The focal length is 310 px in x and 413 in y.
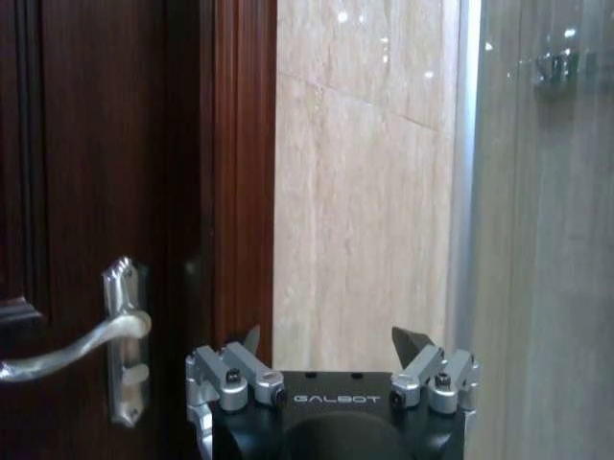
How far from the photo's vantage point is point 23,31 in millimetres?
287

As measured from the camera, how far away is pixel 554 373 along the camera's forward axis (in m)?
0.579

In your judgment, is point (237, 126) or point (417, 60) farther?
point (417, 60)

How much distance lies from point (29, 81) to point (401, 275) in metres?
0.528

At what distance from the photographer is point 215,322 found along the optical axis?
1.066 ft

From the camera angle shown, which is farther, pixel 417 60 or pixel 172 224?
pixel 417 60

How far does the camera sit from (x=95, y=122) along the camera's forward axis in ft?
1.070

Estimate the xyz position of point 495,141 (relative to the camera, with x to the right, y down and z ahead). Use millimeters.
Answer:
(378, -141, 646)

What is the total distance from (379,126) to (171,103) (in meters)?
0.301

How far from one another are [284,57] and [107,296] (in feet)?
0.921

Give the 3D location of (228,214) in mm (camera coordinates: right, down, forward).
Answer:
(-85, -14, 321)

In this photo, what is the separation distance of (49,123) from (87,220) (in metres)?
0.078

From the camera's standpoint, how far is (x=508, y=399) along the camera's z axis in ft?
2.065

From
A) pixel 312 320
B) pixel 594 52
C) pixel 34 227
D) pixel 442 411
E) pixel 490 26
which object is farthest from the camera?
pixel 490 26

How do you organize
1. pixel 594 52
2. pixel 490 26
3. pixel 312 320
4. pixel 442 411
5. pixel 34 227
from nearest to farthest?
pixel 442 411 → pixel 34 227 → pixel 312 320 → pixel 594 52 → pixel 490 26

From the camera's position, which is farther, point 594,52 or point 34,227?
point 594,52

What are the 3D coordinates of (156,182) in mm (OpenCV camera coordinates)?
(-179, -43, 361)

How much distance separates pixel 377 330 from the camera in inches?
20.60

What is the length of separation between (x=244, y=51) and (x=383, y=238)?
309mm

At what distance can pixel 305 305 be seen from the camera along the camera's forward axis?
1.349ft

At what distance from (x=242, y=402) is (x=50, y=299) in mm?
307

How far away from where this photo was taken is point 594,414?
544 millimetres

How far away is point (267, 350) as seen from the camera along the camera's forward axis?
0.348 m
